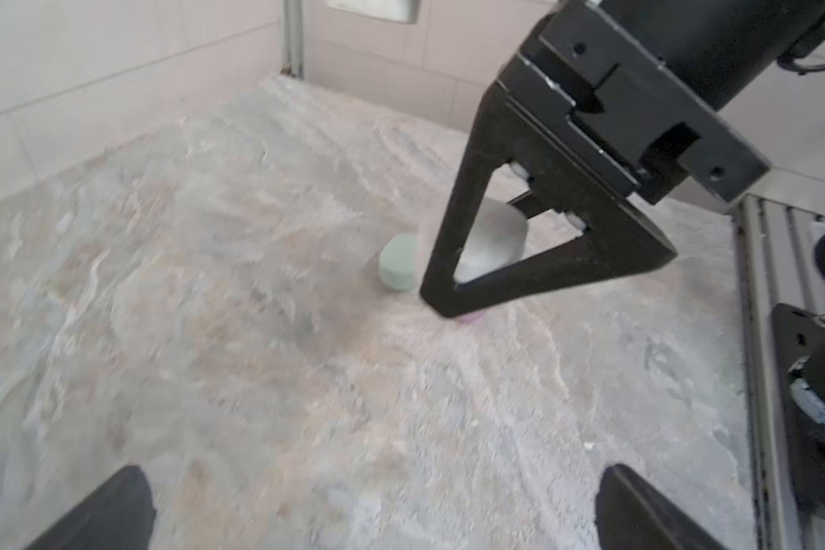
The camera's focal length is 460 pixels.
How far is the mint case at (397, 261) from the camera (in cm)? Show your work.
Real span ≈ 5.8 cm
Edges: (397, 234), (397, 291)
Span in pixels = 291 − 234 = 57 px
Distance from the camera = focal length × real span / span in pixels = 460 × 5.8 / 57 = 46.8 cm
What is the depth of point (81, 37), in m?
0.554
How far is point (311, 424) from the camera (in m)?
0.319
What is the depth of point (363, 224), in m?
0.512
